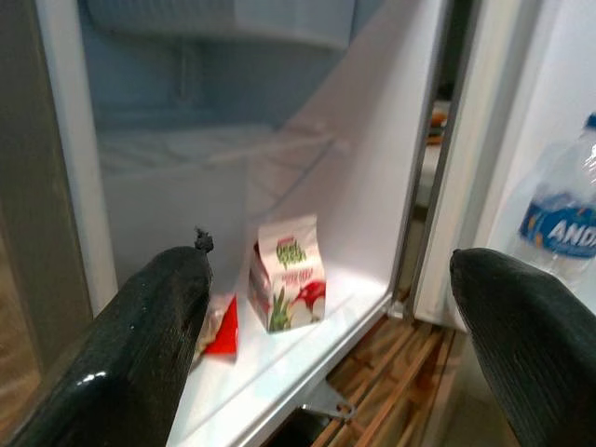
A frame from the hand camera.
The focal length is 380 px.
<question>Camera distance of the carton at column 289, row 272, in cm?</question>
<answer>38.6 cm from the camera.</answer>
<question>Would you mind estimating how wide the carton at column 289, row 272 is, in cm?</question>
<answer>8.4 cm or so.</answer>
